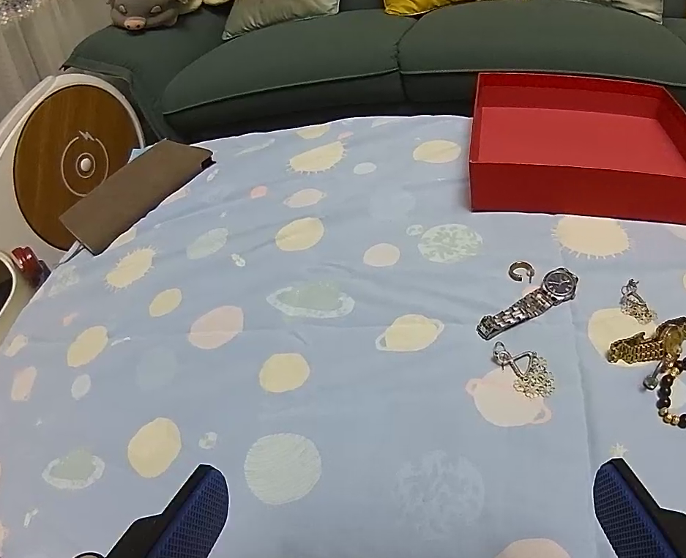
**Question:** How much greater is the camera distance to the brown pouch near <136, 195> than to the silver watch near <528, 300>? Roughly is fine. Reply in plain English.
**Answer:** Around 0.26 metres, I think.

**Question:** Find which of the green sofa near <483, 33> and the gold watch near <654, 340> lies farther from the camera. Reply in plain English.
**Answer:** The green sofa lies farther out.

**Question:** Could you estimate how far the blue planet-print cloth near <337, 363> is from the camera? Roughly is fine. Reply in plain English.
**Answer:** The depth is 0.30 metres.

